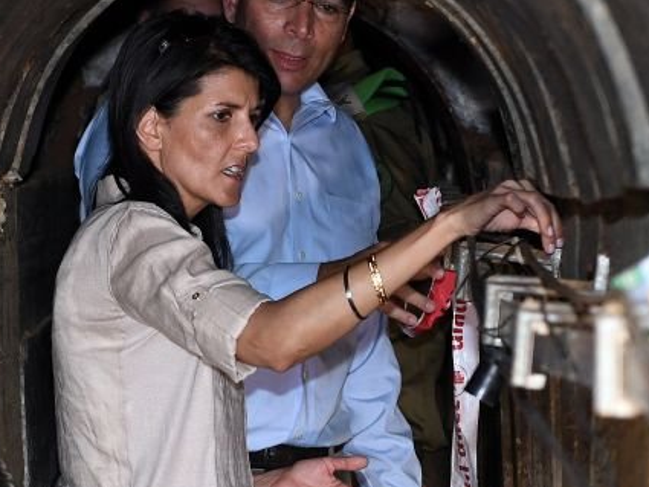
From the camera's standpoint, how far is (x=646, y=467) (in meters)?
2.69

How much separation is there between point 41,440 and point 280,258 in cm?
85

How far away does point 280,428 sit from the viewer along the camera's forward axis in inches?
178

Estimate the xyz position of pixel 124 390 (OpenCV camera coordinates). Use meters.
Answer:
(-0.43, 0.31, 3.65)

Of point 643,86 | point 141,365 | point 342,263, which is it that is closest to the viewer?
point 643,86

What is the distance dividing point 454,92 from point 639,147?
116 inches

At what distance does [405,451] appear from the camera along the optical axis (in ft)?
16.1

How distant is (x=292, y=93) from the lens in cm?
488

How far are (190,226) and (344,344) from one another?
971mm

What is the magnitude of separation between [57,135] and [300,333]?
230 centimetres

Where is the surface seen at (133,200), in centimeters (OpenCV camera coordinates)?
(-41, -9, 368)

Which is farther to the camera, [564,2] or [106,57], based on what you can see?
[106,57]

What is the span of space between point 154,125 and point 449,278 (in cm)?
108

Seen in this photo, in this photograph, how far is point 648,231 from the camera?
111 inches

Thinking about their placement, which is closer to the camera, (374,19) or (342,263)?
(342,263)

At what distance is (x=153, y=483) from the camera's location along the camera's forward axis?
363 centimetres

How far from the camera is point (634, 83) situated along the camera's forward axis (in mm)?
2597

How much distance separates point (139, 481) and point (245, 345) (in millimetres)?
651

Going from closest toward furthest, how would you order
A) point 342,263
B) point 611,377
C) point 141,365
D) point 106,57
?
point 611,377
point 141,365
point 342,263
point 106,57

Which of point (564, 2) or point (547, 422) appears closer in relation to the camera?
point (564, 2)

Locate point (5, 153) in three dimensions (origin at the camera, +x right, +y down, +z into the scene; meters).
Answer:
(-0.80, -0.23, 4.28)

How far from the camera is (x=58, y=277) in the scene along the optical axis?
12.2 feet

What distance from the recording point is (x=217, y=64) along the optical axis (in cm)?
380
